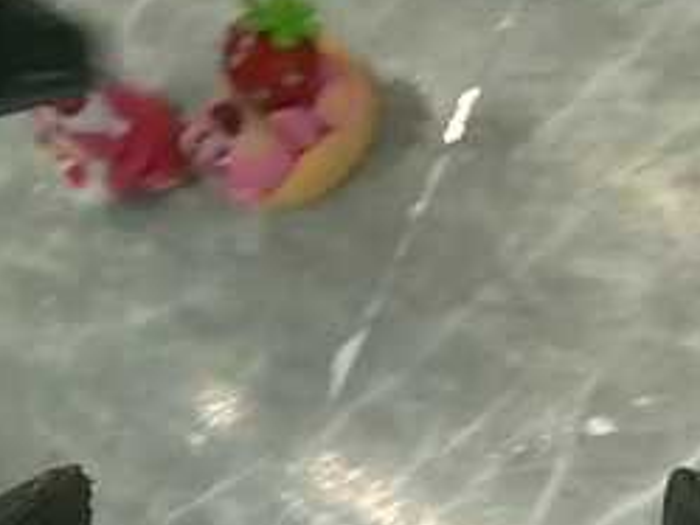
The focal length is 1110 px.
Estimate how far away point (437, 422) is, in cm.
35.7
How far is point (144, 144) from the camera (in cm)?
37.9
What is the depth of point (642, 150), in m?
0.338
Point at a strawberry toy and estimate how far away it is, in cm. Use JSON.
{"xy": [271, 43], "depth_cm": 32.8}
